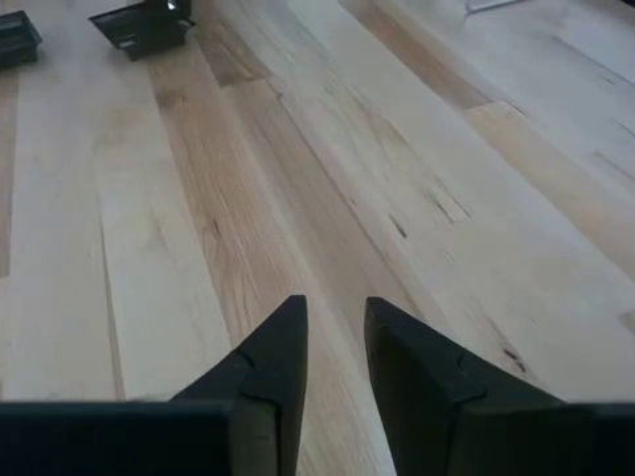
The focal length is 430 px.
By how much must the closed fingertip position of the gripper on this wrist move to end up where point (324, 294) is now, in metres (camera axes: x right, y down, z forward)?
(-0.001, 0.005, 0.075)

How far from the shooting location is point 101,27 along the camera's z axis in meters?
0.30

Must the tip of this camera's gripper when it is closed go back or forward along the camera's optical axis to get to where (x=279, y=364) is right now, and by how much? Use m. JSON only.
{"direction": "back", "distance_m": 0.040}

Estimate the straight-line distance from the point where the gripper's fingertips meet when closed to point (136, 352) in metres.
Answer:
0.10

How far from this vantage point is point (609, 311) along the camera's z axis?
0.605 ft

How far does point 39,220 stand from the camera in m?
0.20

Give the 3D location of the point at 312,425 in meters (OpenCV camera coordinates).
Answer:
(-0.002, 0.066, 0.150)

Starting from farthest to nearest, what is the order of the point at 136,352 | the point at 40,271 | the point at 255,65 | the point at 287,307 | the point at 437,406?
the point at 255,65, the point at 40,271, the point at 136,352, the point at 287,307, the point at 437,406

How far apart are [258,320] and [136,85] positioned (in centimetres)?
19.9

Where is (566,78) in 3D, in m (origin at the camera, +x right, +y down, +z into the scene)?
(0.169, -0.108, 0.300)

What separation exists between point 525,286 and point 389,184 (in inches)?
3.19

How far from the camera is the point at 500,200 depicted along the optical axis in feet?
0.73

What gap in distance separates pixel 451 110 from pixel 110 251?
0.704 ft

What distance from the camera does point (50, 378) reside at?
15.4 centimetres

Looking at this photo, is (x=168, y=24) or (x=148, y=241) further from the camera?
(x=168, y=24)

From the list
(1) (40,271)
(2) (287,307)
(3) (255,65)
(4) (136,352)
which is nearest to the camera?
(2) (287,307)

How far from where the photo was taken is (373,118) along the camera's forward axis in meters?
0.27

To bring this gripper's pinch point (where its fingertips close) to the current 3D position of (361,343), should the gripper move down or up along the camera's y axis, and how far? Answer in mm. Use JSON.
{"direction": "down", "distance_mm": 23}

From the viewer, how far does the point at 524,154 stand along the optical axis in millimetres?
248

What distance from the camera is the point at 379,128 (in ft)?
0.85

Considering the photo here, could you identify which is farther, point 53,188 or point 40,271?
point 53,188

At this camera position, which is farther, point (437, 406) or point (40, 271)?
point (40, 271)

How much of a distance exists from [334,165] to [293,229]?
51mm

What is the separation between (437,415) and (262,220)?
155 mm

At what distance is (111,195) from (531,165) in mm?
225

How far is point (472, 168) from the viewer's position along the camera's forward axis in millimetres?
239

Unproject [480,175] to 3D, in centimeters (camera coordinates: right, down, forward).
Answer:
(8.7, -3.4, 23.6)
